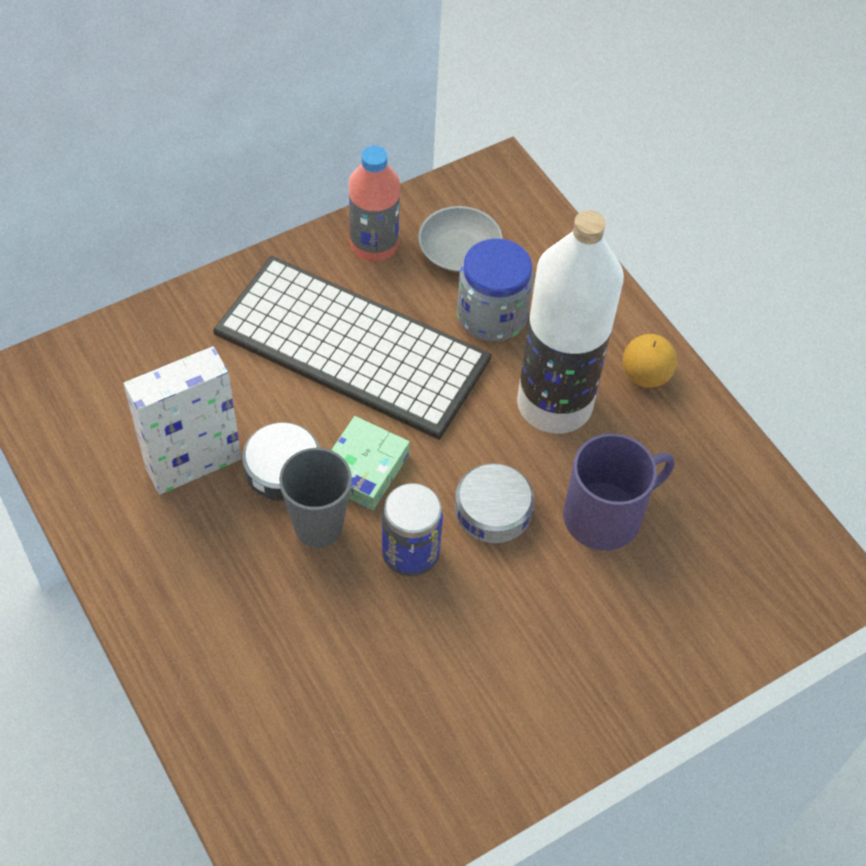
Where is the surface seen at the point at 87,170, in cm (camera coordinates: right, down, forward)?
(-43.8, -33.3, 178.1)

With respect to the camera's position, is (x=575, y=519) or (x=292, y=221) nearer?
(x=575, y=519)

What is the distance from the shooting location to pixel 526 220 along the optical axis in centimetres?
177.0

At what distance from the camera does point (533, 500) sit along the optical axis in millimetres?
1512

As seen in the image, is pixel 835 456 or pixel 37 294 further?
pixel 835 456

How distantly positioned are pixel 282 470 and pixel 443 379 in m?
0.260

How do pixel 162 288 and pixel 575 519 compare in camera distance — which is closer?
pixel 575 519

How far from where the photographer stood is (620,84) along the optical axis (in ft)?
10.621

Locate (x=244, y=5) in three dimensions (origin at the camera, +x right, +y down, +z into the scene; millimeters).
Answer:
(-230, -521, 1713)

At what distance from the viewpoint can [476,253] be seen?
5.286 ft

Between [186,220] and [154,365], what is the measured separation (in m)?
0.389

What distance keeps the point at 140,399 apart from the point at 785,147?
214.2 cm

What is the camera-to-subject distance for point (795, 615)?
1485 mm

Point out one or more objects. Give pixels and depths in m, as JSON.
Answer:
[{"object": "bottle", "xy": [569, 327], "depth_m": 1.432}, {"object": "box", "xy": [371, 460], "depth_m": 1.537}]

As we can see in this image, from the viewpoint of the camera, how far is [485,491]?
151.3cm

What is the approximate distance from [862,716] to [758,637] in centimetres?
21.2

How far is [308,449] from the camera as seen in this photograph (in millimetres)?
1455

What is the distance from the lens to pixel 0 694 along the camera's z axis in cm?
238.6
